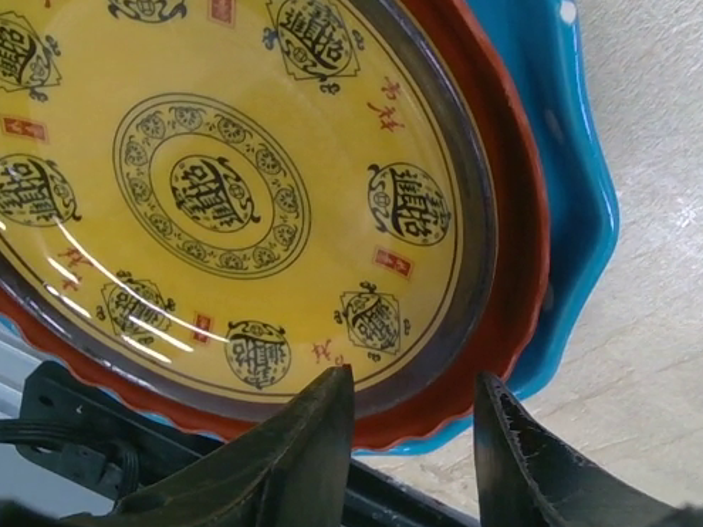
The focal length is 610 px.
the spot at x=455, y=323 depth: 15.8 centimetres
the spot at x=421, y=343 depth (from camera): 16.8 centimetres
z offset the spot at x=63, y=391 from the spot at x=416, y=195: 11.5 centimetres
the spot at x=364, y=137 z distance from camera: 14.5 centimetres
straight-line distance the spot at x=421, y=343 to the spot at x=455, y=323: 1.4 centimetres
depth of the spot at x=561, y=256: 13.6 centimetres
